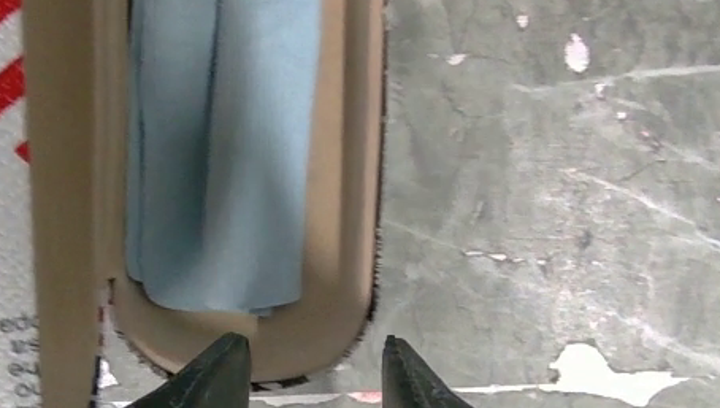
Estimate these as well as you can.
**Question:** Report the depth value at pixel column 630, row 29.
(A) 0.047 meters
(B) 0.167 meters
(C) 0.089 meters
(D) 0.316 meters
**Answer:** (B)

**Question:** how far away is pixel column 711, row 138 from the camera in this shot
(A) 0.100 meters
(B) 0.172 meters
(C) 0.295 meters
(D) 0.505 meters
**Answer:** (B)

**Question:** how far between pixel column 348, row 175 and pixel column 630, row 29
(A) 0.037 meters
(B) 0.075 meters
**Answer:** (B)

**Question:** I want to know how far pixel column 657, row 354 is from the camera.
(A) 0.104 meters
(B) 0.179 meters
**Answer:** (B)

